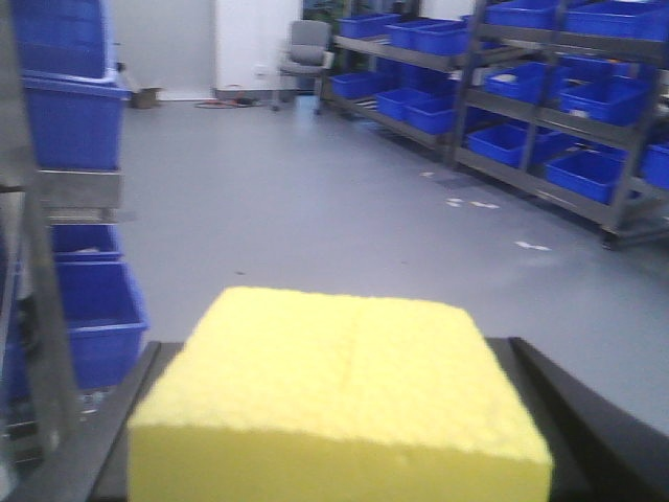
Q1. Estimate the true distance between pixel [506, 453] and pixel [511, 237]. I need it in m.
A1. 2.5 meters

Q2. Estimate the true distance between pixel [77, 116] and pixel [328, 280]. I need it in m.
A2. 1.3 meters

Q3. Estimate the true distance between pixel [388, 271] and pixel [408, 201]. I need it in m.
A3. 0.8 meters

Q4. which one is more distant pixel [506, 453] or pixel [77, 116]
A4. Pixel [77, 116]

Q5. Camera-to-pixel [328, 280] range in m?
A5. 2.0 meters

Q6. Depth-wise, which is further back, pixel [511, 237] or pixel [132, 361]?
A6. Pixel [511, 237]

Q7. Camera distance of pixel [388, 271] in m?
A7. 2.1 meters

